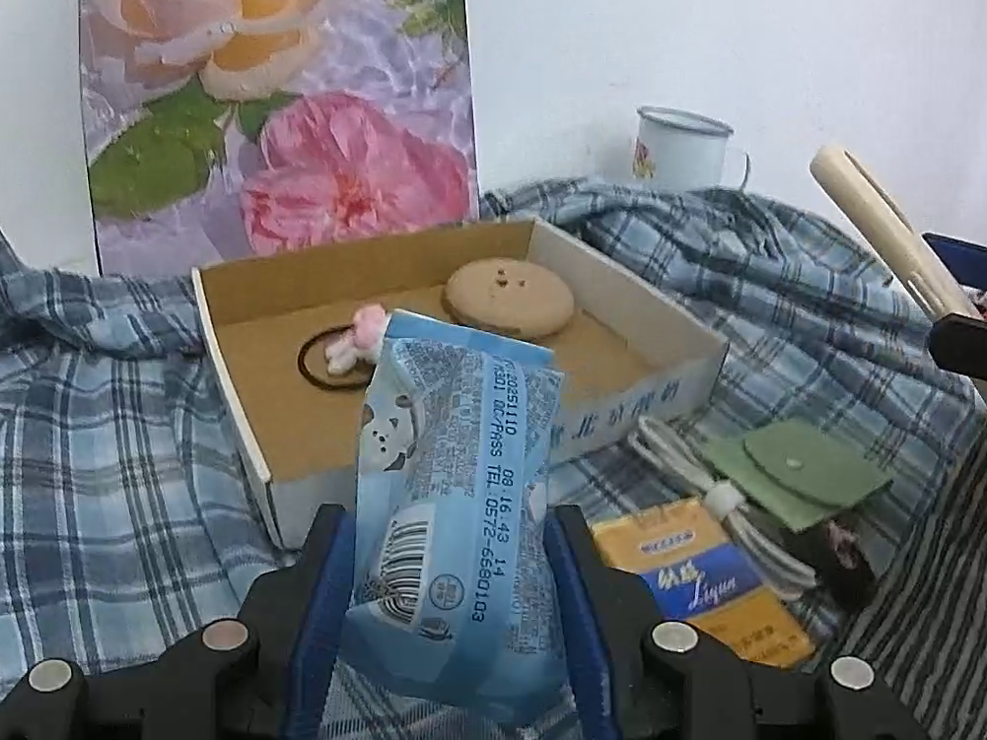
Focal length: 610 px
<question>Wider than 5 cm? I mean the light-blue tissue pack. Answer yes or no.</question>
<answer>no</answer>
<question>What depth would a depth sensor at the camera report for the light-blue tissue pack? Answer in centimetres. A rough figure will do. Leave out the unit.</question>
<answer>9</answer>
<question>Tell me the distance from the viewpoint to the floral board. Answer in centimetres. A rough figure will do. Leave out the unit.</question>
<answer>39</answer>
